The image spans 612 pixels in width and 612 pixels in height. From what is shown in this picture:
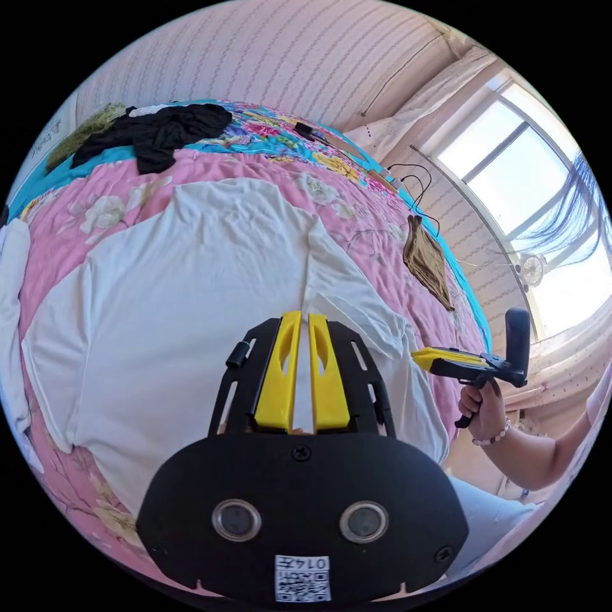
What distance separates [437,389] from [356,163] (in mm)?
952

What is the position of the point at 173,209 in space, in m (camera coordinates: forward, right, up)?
(0.171, -0.176, 0.134)

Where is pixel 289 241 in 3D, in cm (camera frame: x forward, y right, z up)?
(25.0, -2.7, 10.3)

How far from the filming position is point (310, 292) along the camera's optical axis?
23.4 cm

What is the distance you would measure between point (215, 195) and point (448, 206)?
5.324ft

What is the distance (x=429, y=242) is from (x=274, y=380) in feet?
2.380

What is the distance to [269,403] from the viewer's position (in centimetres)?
6.6

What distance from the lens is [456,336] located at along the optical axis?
1.303ft

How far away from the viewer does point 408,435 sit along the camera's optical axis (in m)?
0.203

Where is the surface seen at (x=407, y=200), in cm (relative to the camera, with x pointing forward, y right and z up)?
(73.7, 51.3, 57.6)

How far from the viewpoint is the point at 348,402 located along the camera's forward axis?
0.067 meters

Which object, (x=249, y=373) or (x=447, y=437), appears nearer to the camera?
(x=249, y=373)

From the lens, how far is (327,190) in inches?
13.90

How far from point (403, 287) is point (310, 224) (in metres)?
0.226

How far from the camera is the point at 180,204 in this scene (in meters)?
0.174

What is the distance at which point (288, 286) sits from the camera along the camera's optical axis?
0.735 feet

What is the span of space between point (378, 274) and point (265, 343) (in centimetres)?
28.8

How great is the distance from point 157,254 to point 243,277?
111mm

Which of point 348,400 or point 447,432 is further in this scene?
point 447,432

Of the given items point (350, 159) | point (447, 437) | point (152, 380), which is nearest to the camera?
point (152, 380)

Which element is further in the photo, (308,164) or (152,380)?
(308,164)

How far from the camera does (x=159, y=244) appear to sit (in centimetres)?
16.3

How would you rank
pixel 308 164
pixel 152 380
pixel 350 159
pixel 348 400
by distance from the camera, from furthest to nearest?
pixel 350 159, pixel 308 164, pixel 152 380, pixel 348 400
